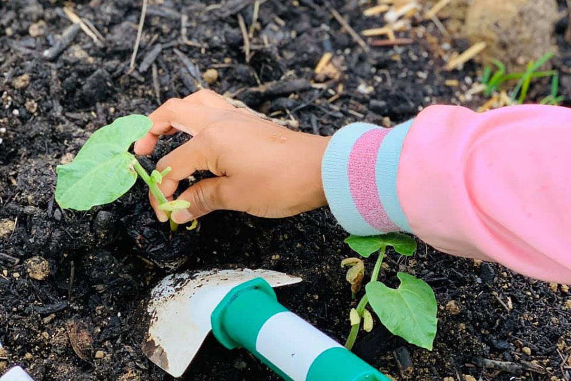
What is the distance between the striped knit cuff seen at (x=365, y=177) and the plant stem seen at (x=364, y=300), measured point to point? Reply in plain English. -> distance from the striped knit cuff seen at (x=365, y=177) to the plant stem seen at (x=364, y=300) is roughly 3.0 in
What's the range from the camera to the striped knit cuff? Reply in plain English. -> The camera is separated from the striped knit cuff by 20.9 in.
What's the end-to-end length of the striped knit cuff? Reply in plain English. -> Measured along its longest side, the striped knit cuff is about 2.5 in.
